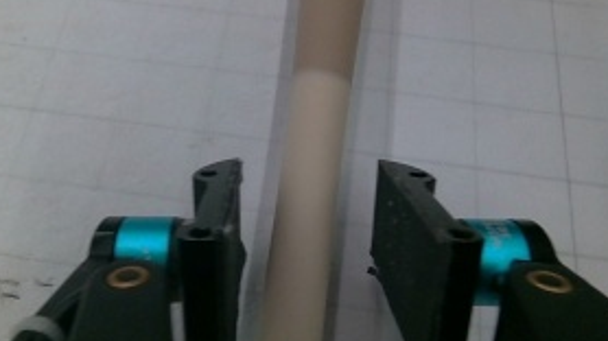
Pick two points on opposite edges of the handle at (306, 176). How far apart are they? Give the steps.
Physical size: about 1.2 cm
Opposite edges: (280, 173), (337, 180)
Size in the image = sqrt((337 - 280)^2 + (180 - 173)^2) = 57 px
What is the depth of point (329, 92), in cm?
11.0
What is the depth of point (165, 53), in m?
0.136
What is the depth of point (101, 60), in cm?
13.5
